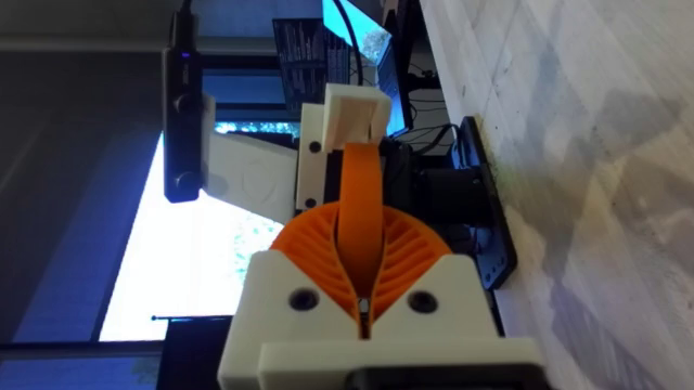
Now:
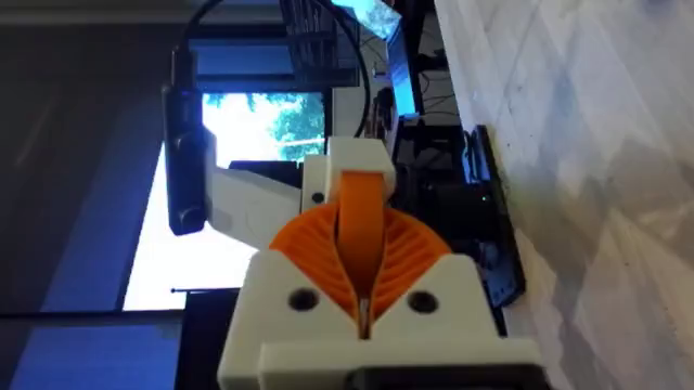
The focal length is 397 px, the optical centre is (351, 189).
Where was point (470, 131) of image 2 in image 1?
[458, 124]
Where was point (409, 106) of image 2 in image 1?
[399, 125]
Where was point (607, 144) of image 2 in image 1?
[591, 98]
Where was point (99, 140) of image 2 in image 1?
[86, 164]
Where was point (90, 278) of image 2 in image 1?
[67, 306]
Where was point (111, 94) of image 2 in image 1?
[102, 120]
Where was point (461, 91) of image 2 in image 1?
[450, 89]
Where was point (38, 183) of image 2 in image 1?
[20, 207]
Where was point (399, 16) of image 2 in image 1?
[389, 35]
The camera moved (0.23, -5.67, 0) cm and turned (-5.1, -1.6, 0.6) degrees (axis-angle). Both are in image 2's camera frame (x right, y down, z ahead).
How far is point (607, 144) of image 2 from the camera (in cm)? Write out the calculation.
Same point in image 1: (591, 98)
Lens distortion: small
With the camera's turn undone = (591, 98) rotated by (5.1, 1.6, -0.6) degrees = (612, 55)
Disparity in y = 55 − 144 = -89 px
Pixels from centre = 55 − 189 = -134 px
Depth = (focal length × move down − pixels from centre × move ahead) / disparity = (397 × (-5.67) − (-134) × 0) / (-89) = (-2250.99 − 0) / (-89) = -2250.99 / (-89) = 25.3 cm
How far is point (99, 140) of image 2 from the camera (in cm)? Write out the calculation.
Same point in image 1: (86, 164)
Lens distortion: small
With the camera's turn undone = (86, 164) rotated by (5.1, 1.6, -0.6) degrees = (99, 132)
Disparity in y = 132 − 140 = -8 px, too small to triangulate
Estimated depth ≈ 294.6 cm
